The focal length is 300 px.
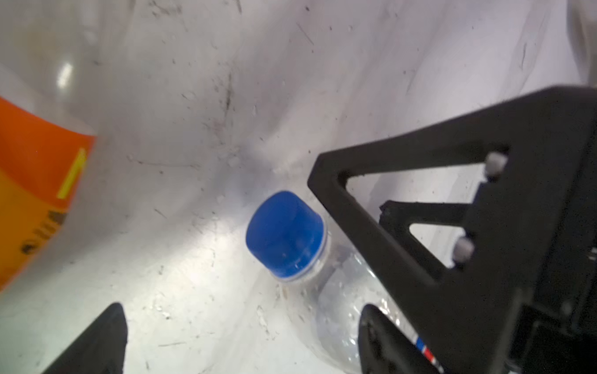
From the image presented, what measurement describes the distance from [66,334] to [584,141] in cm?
17.3

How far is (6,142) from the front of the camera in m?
0.069

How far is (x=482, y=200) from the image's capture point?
0.081 m

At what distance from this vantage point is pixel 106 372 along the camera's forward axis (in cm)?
7.8

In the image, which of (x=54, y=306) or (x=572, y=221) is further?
(x=54, y=306)

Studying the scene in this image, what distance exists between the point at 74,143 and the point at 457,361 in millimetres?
109

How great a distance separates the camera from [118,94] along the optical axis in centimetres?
11.0

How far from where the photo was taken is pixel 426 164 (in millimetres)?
102

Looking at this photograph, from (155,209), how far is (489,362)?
11.8 centimetres

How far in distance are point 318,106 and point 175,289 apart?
0.114 meters

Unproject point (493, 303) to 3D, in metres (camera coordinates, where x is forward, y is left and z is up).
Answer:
(0.074, -0.040, -0.022)

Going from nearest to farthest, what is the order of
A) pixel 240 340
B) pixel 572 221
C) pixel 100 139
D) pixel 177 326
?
pixel 572 221 → pixel 100 139 → pixel 177 326 → pixel 240 340

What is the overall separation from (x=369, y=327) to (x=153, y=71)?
0.392 ft

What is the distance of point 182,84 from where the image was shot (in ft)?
0.407

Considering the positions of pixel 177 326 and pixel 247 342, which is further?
pixel 247 342

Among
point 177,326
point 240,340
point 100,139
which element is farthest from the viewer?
point 240,340

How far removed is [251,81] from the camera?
142 mm

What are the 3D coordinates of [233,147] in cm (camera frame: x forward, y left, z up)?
(14.3, 3.3, 1.8)

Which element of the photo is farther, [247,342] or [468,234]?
[247,342]

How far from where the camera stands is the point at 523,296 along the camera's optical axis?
7.2 cm

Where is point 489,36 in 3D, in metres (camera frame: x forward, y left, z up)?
(0.239, -0.139, 0.106)

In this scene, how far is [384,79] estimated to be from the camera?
0.190 meters

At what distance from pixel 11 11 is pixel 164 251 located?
10.6 centimetres
